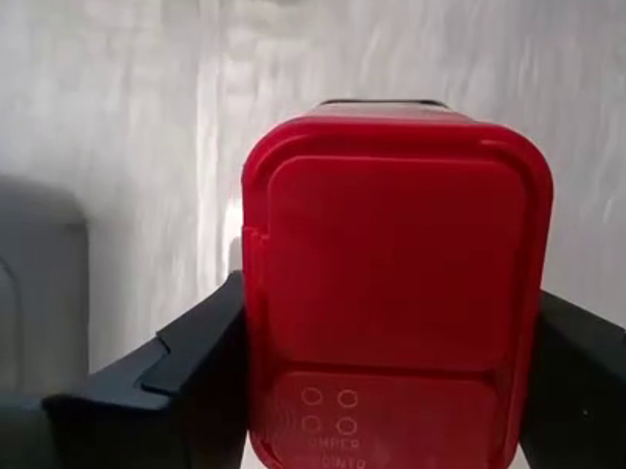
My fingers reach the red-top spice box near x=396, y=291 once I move 0.1 centimeters right, 1.7 centimeters up and 2.8 centimeters back.
